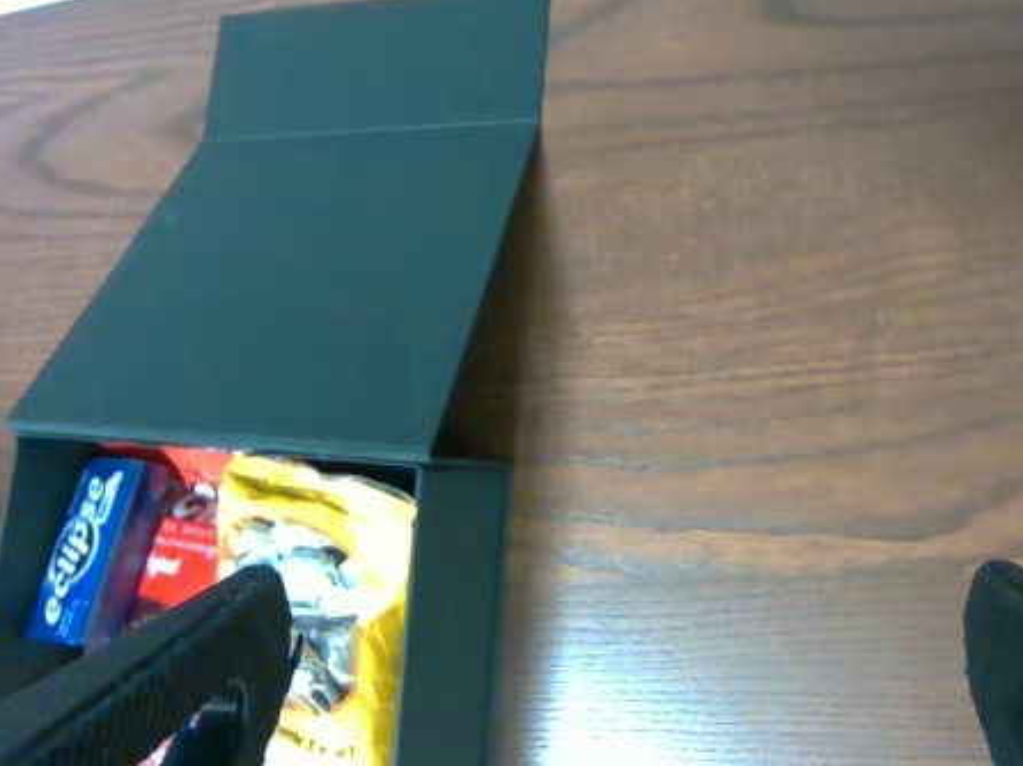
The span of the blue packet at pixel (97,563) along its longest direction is 3 in.
